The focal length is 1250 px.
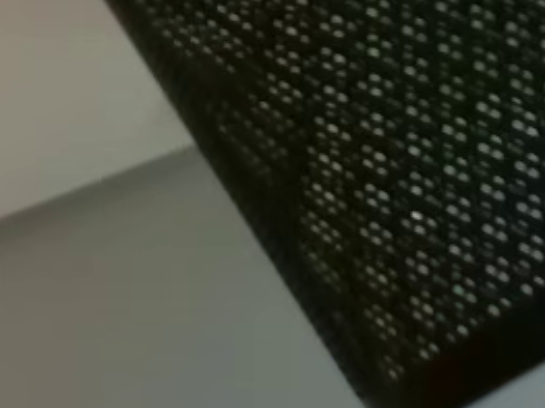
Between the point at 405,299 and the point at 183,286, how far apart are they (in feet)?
0.743

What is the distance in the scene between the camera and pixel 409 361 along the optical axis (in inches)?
6.56

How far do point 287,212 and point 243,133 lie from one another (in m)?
0.015

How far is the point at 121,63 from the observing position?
1.029ft

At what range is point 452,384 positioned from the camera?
6.35 inches

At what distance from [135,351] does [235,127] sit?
19.4cm

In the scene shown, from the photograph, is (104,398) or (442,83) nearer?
(442,83)

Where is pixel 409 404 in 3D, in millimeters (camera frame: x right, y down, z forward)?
(18, 27, 166)

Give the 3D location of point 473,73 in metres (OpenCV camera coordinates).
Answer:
(0.028, -0.018, 0.172)

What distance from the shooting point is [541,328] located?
15.9cm

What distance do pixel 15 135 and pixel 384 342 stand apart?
0.172 meters

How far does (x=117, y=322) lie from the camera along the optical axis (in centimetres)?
37.4

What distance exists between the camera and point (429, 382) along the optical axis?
164 mm

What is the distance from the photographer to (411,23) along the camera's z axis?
0.581 ft

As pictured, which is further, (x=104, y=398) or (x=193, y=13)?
(x=104, y=398)

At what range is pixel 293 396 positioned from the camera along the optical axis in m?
0.389

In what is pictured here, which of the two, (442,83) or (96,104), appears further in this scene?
(96,104)

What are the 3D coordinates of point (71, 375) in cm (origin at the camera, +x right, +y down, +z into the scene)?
(-5.7, 4.9, 35.9)

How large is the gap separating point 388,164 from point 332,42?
0.021 m

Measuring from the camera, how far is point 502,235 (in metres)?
0.164

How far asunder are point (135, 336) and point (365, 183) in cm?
21.2
